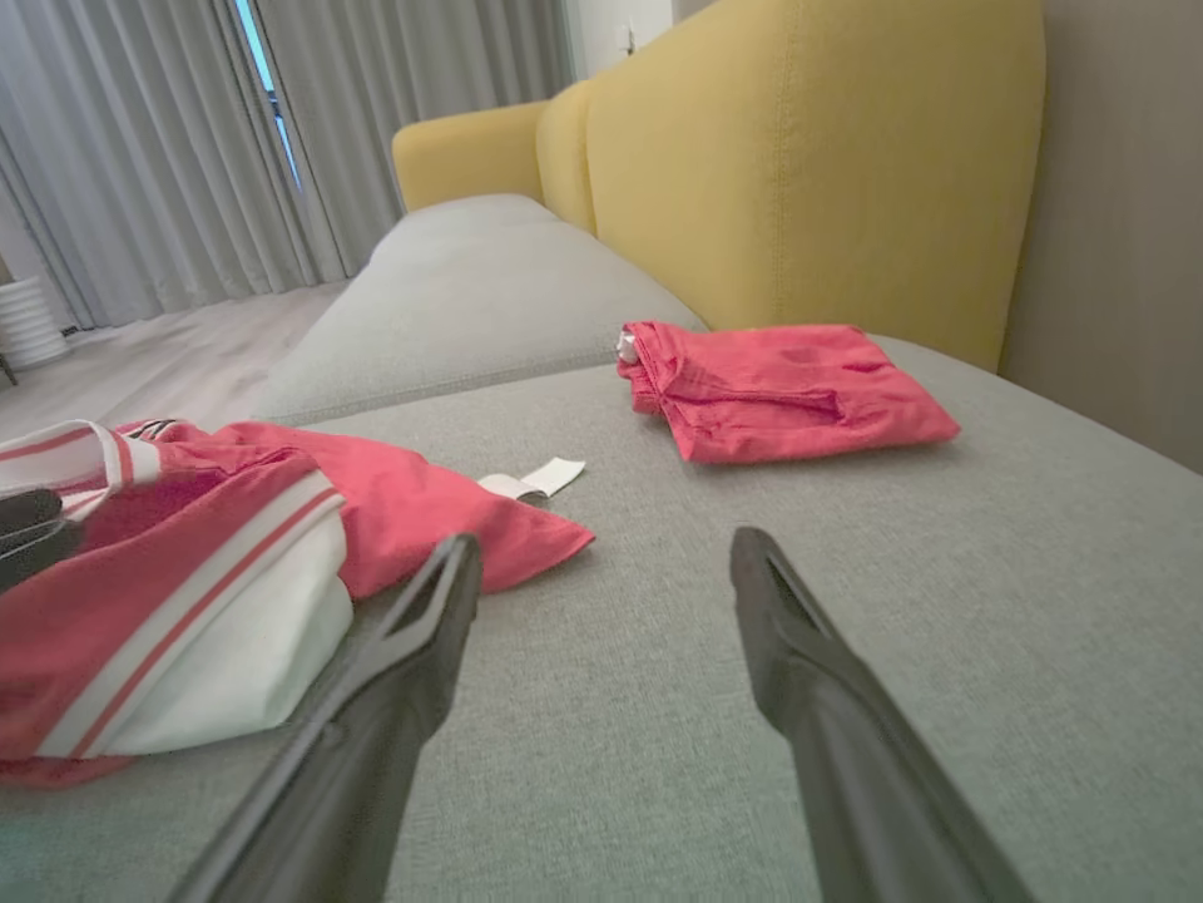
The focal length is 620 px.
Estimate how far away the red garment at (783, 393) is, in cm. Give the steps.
Actual size ≈ 16.3 cm
Opposite edges: (631, 391), (930, 396)
Apparent size = √((930 − 631)² + (396 − 391)²) = 299 px
Distance from the camera = focal length × actual size ÷ apparent size = 620 × 16.3 ÷ 299 = 33.8 cm
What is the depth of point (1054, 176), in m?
0.613
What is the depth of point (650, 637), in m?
0.241
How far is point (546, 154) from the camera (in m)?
2.233
